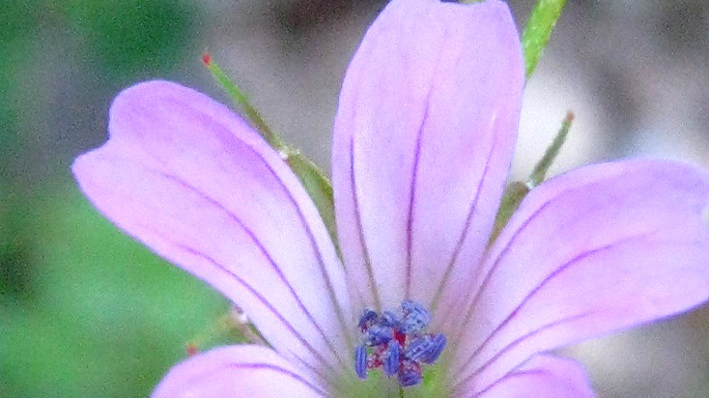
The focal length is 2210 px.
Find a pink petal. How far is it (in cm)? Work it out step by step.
Position in the image: (426, 149)
Edge pixels: (397, 302), (449, 4)
Size in pixels = √((449 − 397)² + (302 − 4)²) = 303 px
True size ≈ 1.1 cm
Depth = focal length × true size ÷ size in pixels = 2210 × 1.1 ÷ 303 = 8.0 cm
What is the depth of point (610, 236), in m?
0.07
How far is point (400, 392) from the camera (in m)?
0.09
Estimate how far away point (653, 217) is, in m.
0.07
